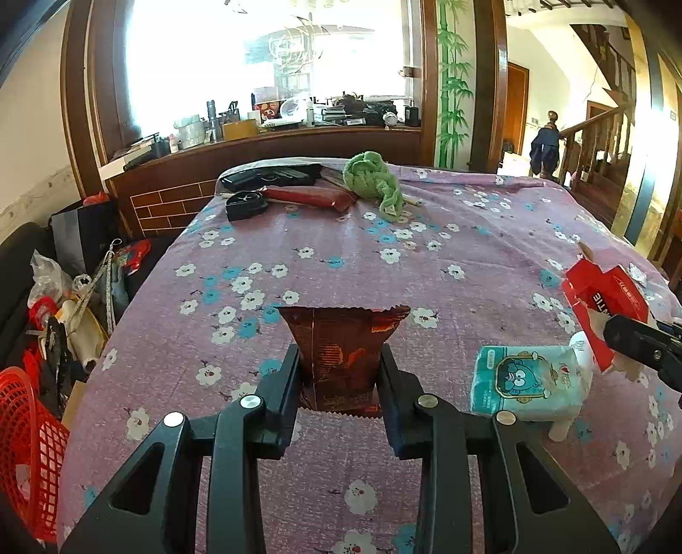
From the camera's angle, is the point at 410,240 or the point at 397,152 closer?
the point at 410,240

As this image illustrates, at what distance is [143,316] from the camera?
0.694 feet

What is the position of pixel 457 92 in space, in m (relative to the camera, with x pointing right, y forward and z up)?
(0.418, 0.673, 0.677)

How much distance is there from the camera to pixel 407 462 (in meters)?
0.12

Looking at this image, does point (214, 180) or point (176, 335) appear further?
point (214, 180)

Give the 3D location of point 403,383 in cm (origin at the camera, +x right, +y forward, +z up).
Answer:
(2.3, 8.8, -3.6)

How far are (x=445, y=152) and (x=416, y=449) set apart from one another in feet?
3.31

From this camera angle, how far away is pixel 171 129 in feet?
2.11

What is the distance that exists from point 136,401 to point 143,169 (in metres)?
0.90

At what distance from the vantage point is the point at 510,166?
2633 millimetres

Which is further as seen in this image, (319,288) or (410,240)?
(410,240)

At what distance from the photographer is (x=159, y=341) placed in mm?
189

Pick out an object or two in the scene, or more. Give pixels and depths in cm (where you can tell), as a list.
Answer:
- small black case [246,207]: 36.9 cm
- teal tissue pack [527,379]: 12.4 cm
- red mesh basket [26,439]
- dark brown snack wrapper [341,341]: 9.4 cm
- flat dark red packet [311,197]: 36.9 cm
- green cloth [375,181]: 37.9 cm

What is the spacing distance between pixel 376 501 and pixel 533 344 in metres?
0.18

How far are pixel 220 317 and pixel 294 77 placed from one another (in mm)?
838

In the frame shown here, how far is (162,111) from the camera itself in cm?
70.0

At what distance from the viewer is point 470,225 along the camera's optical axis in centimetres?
33.7

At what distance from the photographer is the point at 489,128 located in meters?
0.66
